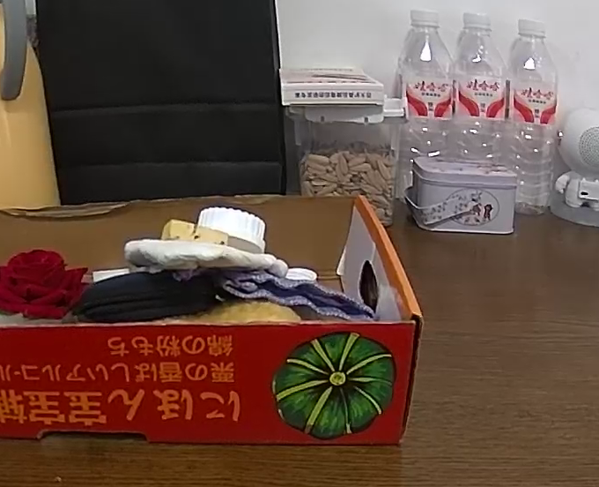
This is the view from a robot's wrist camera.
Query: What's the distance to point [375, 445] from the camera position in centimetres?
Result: Close to 32.6 centimetres.
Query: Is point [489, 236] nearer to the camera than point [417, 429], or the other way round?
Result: The nearer one is point [417, 429].
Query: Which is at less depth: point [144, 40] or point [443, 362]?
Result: The closer one is point [443, 362].
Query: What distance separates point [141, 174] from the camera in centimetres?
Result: Roughly 68.8 centimetres.
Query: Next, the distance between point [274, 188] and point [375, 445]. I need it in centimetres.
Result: Estimated: 39.7 centimetres.
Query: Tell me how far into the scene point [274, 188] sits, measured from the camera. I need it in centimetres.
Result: Approximately 68.4 centimetres.
